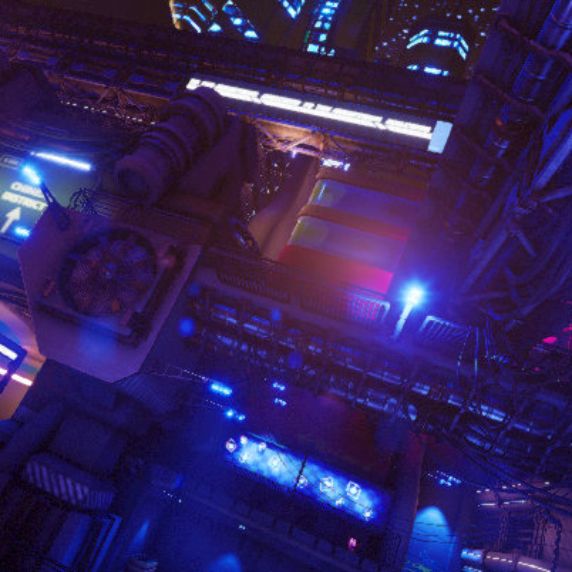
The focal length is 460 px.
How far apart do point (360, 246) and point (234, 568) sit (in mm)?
28225

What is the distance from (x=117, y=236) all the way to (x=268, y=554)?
19080 mm

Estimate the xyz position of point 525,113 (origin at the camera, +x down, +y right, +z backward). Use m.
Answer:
(-4.66, 6.45, -13.69)

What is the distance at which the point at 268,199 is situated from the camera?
206 ft

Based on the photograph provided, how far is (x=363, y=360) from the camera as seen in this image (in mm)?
16708

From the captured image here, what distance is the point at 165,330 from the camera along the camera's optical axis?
16.8 metres

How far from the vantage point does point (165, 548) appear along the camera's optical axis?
24.4m

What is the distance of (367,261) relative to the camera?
41814mm

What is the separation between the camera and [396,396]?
16.1m

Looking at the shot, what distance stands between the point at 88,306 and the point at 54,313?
4.00ft

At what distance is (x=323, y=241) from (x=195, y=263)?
1041 inches

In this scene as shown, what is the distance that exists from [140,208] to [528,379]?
65.9ft

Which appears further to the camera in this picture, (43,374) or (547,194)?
(43,374)

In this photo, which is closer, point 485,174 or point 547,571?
point 485,174

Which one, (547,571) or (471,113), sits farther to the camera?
(547,571)

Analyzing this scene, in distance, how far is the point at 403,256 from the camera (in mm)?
22773

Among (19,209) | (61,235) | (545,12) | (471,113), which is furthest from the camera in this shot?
(19,209)

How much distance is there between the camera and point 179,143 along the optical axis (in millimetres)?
24325

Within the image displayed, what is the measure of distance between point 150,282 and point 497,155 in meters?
12.2

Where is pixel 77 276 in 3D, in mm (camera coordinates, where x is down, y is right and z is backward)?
(-336, -8016, -16716)

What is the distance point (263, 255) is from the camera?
54.5m

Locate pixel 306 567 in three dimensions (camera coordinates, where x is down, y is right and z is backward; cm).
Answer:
(1541, 106, -2407)

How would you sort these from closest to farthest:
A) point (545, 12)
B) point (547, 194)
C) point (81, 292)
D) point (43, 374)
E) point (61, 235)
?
point (547, 194) → point (545, 12) → point (81, 292) → point (61, 235) → point (43, 374)
